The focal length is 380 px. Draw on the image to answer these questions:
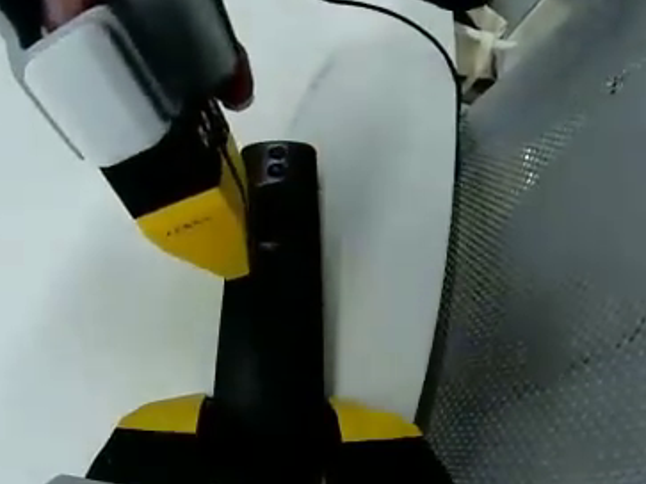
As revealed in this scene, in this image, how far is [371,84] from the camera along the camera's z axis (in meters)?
0.239

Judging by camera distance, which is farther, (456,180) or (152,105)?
(456,180)

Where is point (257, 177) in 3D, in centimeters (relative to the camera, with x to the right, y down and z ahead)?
(-2.9, -2.8, 16.0)

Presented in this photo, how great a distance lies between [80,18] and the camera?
0.042m

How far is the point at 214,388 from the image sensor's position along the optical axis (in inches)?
4.86

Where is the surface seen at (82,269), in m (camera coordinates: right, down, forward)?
(-0.106, 0.014, 0.143)

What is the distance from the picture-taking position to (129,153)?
63 mm

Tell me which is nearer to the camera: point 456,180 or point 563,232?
point 563,232

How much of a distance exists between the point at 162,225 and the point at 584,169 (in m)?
0.153

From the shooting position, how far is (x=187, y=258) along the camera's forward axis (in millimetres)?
102

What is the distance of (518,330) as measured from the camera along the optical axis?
0.131 m

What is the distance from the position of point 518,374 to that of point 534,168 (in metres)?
0.092

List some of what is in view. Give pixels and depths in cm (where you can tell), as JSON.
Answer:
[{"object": "remote", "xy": [271, 289], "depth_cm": 13.8}, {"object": "cable", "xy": [367, 6]}, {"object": "perforated grey panel", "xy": [627, 273]}]

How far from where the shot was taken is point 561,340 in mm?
111

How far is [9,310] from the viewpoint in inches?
4.93

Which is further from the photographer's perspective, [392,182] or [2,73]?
[2,73]

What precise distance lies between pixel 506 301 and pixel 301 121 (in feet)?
0.479

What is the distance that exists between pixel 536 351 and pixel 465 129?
0.506 ft
